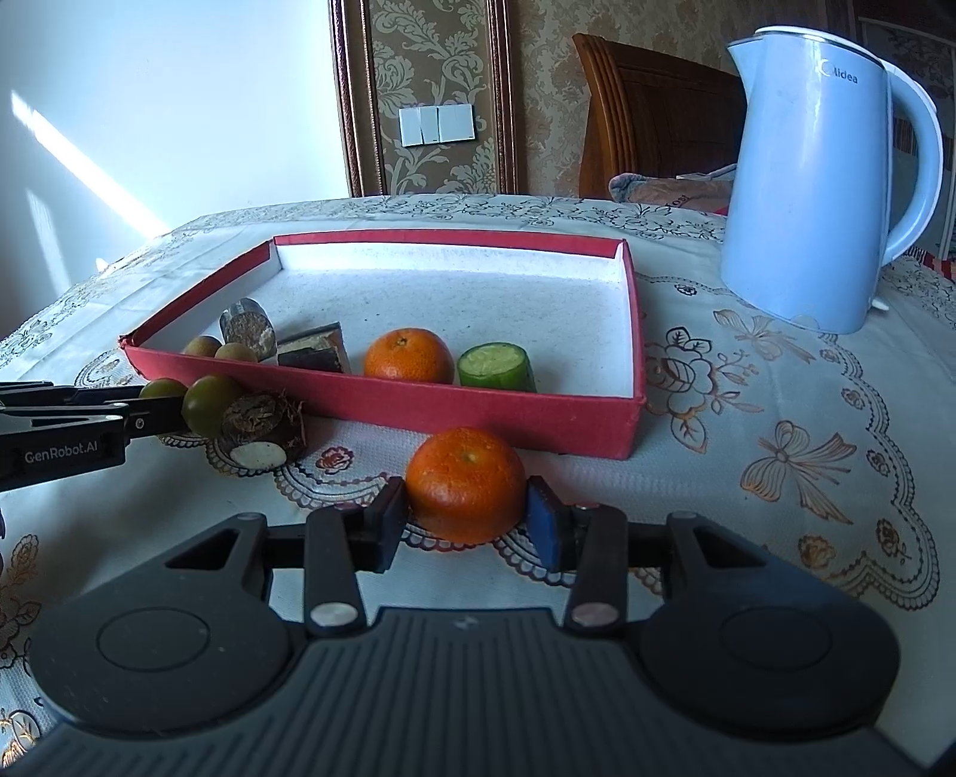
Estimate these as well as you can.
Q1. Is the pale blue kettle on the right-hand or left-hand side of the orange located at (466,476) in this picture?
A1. Right

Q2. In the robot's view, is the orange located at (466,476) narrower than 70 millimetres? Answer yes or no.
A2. Yes

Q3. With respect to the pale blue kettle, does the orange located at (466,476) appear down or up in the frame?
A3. Down

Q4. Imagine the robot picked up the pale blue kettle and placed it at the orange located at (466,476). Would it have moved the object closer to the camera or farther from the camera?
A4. Closer

